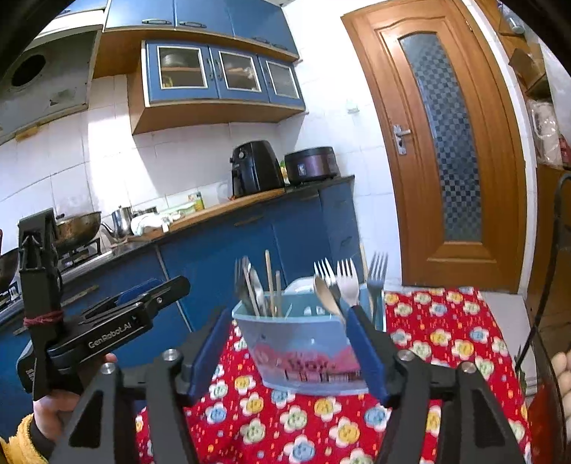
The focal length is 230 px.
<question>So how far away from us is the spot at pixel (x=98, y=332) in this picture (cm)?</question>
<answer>10</answer>
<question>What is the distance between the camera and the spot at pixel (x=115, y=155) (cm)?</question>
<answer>88</answer>
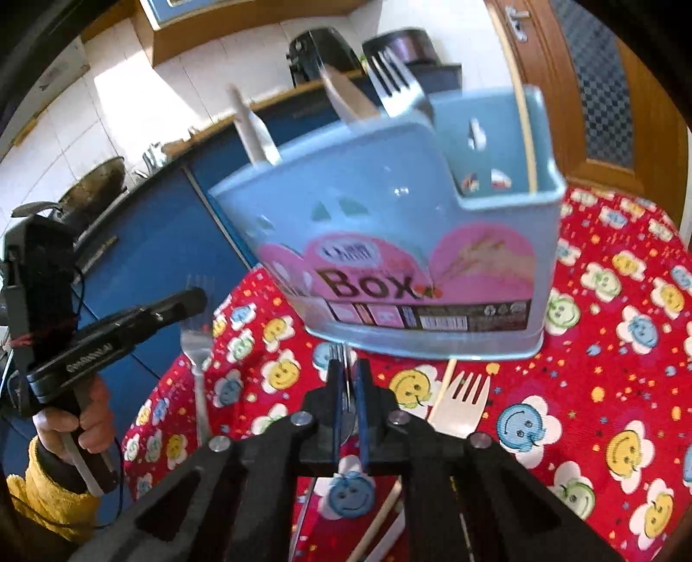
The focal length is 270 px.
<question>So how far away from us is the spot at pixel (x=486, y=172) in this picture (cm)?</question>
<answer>12</answer>
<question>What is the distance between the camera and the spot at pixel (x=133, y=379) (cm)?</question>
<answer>49</answer>
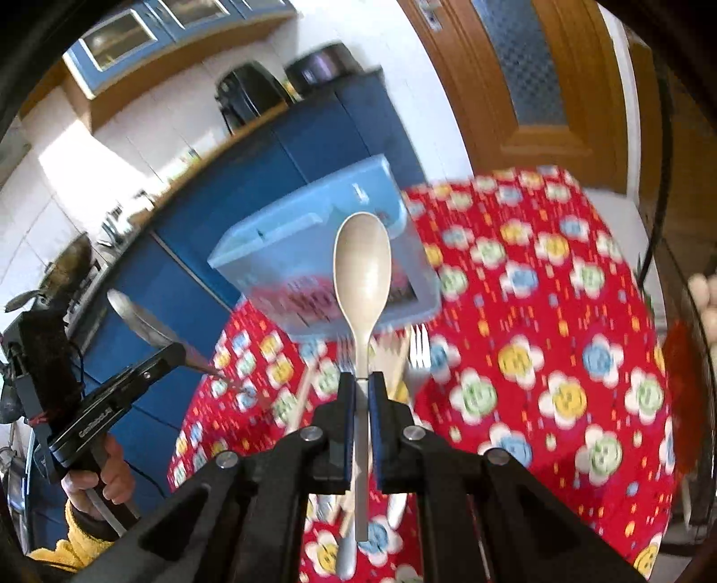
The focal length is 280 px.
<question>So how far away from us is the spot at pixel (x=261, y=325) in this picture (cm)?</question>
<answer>39</answer>
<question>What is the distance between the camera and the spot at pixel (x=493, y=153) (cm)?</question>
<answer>108</answer>
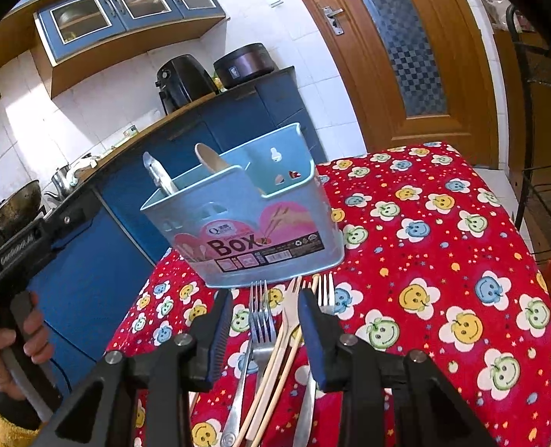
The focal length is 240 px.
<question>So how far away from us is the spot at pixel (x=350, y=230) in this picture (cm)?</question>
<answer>28</answer>
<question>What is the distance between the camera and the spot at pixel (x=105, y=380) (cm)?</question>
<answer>5</answer>
